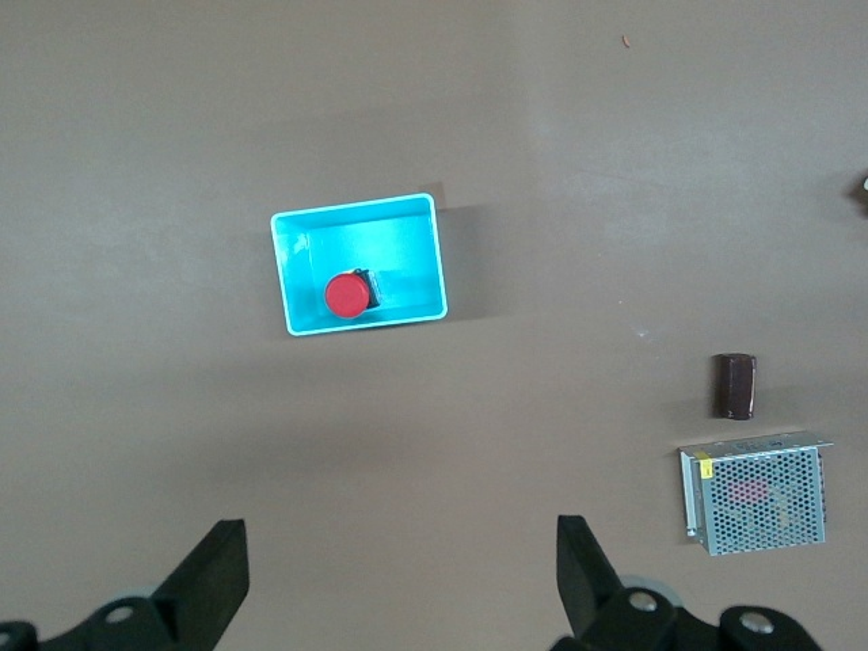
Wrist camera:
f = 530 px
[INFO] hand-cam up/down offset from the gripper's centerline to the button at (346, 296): 67 mm up
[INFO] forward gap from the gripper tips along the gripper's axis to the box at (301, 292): 341 mm
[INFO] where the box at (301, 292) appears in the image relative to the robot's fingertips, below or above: above
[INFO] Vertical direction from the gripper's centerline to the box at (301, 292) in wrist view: up
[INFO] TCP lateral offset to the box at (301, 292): 120 mm to the left
